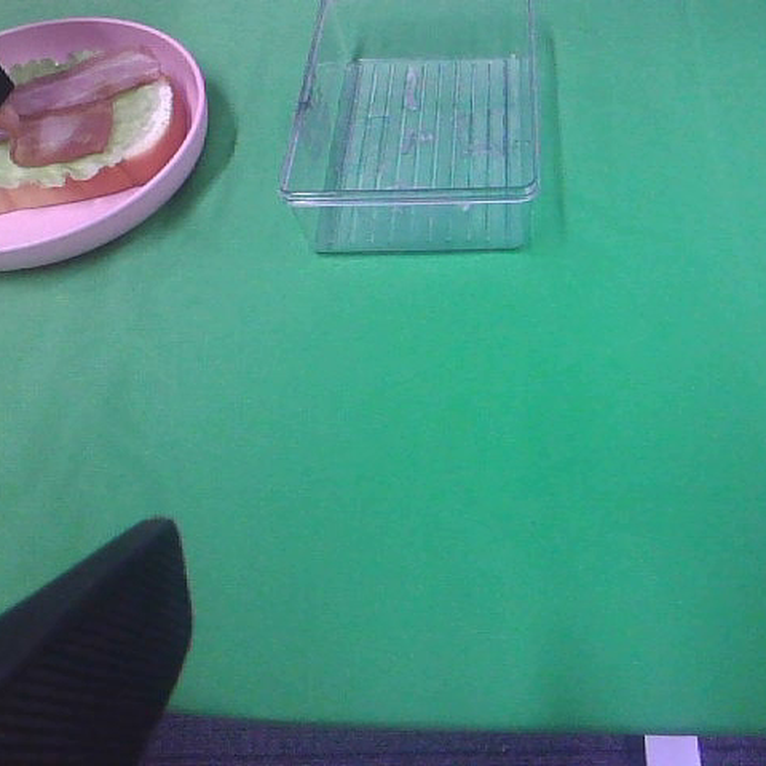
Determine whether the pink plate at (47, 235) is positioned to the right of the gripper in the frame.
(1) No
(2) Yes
1
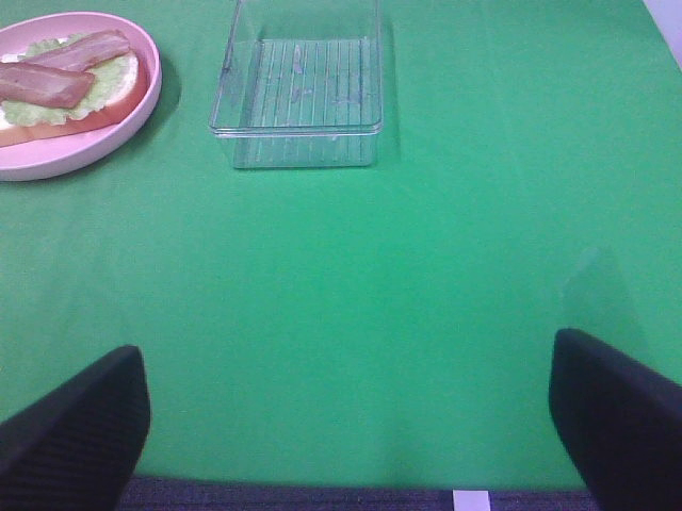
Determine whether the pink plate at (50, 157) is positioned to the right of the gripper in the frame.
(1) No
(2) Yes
1
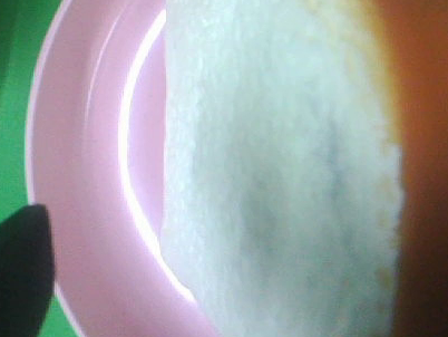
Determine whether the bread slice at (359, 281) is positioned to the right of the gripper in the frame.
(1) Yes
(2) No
1
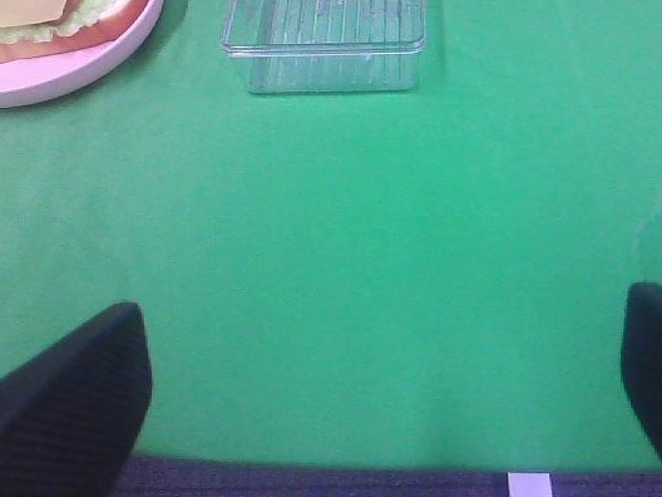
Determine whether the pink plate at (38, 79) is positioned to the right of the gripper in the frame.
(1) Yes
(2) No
2
